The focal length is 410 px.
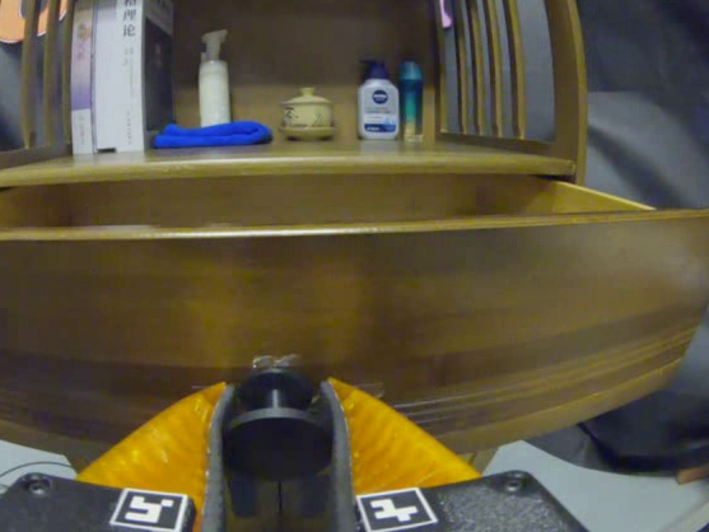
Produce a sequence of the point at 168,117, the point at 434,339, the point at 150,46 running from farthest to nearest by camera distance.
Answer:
the point at 168,117
the point at 150,46
the point at 434,339

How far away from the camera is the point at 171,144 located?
44.0cm

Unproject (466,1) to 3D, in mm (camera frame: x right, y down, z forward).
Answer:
(174, -396, 428)

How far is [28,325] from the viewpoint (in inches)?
4.63

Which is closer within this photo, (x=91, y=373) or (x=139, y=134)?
(x=91, y=373)

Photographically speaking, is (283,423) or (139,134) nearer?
(283,423)

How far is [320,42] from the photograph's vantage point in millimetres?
558

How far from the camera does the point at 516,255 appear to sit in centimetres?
15.3

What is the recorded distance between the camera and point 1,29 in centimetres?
60.1

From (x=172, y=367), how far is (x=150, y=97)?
45.9cm

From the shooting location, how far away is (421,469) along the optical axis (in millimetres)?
87

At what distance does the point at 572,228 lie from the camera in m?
0.156

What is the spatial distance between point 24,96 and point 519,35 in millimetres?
558

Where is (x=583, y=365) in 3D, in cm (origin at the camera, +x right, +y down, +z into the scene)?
(12.4, 6.3, 18.6)

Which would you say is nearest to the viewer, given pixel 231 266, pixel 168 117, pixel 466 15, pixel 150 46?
pixel 231 266

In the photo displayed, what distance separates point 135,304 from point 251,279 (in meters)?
0.042

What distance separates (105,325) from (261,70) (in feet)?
1.893

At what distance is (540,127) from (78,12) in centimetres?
100.7

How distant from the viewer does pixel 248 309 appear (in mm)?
134

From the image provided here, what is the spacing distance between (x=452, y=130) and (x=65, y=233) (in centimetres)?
59.1

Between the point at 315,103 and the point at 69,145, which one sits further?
the point at 315,103

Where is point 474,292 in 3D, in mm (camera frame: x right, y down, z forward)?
(46, 12, 153)

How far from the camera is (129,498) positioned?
0.194 ft
